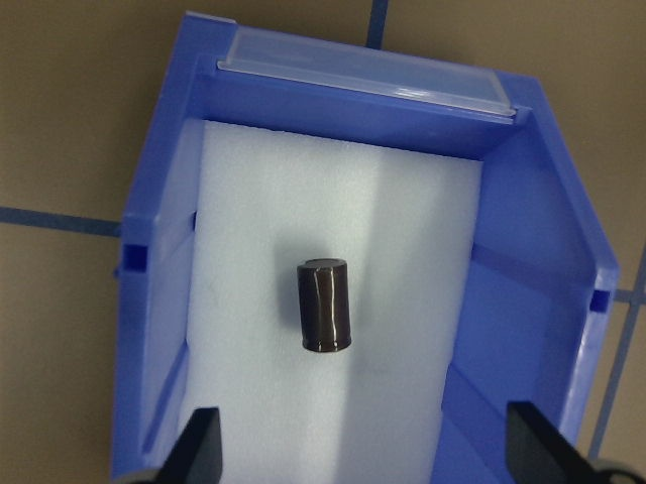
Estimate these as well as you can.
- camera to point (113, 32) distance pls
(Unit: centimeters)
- 27.6 centimetres
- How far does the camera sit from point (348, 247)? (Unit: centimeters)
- 30.2 centimetres
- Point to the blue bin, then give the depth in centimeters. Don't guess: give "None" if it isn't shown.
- (524, 252), 25.9 centimetres
